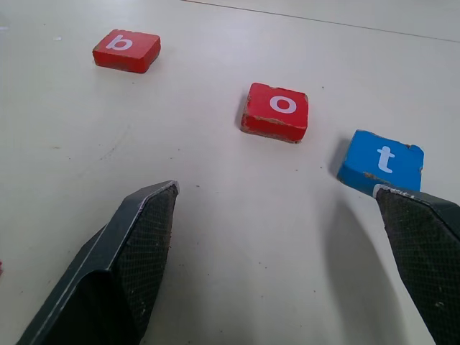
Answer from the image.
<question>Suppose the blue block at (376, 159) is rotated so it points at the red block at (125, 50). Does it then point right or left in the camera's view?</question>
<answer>left</answer>
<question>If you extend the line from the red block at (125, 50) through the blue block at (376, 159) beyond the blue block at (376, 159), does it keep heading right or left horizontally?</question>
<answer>right</answer>
